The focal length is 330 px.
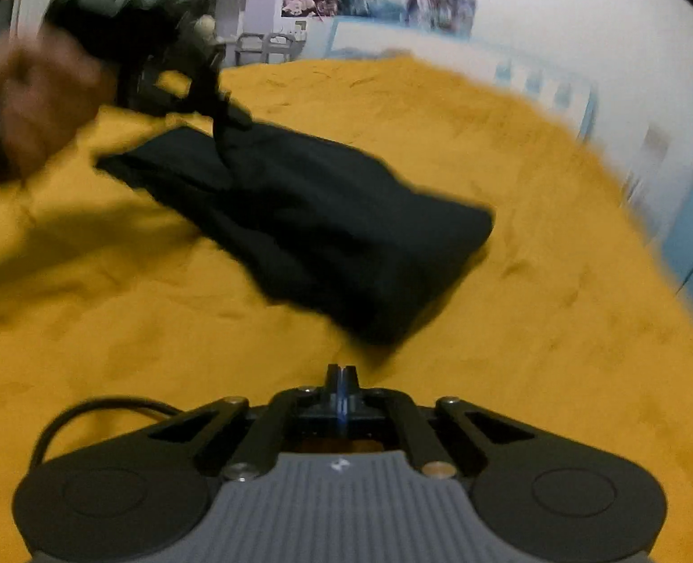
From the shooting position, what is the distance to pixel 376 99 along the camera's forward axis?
0.968 metres

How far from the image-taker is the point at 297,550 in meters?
0.038

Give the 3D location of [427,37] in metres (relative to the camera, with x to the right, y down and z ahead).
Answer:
(0.470, -1.400, 1.483)

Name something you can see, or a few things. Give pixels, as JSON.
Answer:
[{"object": "bed", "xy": [121, 307]}]

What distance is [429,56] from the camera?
153.4 centimetres

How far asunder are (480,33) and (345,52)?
80.4cm

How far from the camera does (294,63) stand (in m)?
1.105

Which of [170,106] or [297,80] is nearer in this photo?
[170,106]

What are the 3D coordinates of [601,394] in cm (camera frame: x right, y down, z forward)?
(16.4, 7.1, 15.7)

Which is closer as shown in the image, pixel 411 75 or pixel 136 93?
pixel 136 93

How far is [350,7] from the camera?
1556 millimetres

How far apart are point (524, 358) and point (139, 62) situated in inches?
12.81

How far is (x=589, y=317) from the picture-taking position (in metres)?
0.223

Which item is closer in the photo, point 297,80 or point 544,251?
point 544,251

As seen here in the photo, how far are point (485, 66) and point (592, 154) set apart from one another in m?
0.829

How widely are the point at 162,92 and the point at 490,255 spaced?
1.003 ft

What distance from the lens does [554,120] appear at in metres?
1.082

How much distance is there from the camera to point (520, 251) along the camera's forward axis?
0.286 meters
